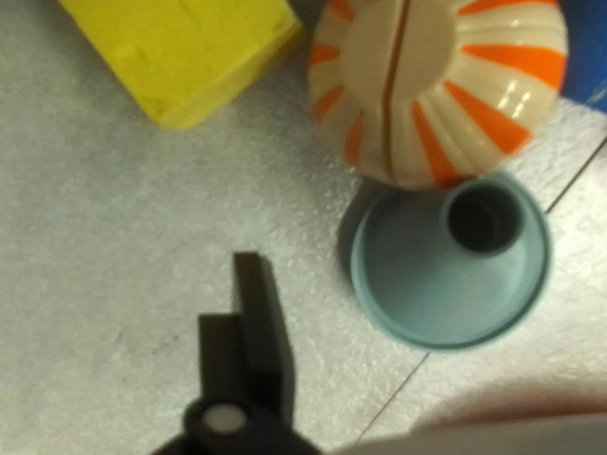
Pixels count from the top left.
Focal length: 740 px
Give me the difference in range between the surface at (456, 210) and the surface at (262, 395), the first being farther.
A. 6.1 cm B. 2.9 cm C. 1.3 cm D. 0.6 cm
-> A.
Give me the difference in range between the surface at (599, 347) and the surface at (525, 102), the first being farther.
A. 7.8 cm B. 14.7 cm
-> A.
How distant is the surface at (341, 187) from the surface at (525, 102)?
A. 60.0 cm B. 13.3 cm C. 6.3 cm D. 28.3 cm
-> C.
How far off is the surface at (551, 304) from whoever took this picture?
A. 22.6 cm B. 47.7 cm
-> A.
